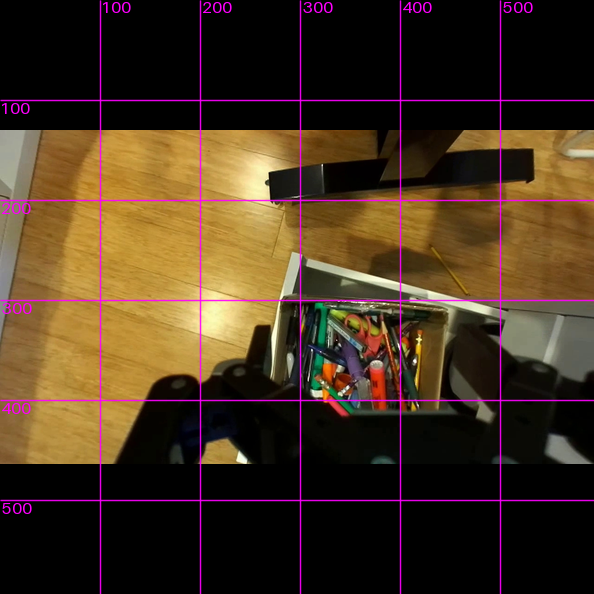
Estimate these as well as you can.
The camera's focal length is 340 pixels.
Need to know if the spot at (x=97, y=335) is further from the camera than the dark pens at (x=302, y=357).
Yep
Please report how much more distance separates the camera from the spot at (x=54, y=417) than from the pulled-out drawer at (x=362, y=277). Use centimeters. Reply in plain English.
The spot at (x=54, y=417) is farther by 57.1 centimetres.
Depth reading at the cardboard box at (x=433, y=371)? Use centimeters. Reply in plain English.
About 41.5 centimetres.
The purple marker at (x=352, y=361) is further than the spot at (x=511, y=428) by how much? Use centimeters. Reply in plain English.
Around 36.4 centimetres, I think.
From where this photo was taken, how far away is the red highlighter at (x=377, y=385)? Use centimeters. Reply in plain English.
About 43.9 centimetres.
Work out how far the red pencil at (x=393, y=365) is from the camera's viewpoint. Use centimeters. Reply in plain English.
That's 45.0 centimetres.
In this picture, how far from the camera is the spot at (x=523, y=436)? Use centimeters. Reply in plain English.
Maybe 7.7 centimetres.
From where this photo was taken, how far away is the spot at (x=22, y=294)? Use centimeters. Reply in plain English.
Close to 106.4 centimetres.
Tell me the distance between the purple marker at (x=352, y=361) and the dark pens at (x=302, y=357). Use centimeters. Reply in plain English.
Roughly 6.6 centimetres in a straight line.
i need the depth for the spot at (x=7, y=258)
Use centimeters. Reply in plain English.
That's 103.1 centimetres.
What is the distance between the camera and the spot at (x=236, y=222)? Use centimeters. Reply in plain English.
The spot at (x=236, y=222) sits about 99.6 centimetres away.
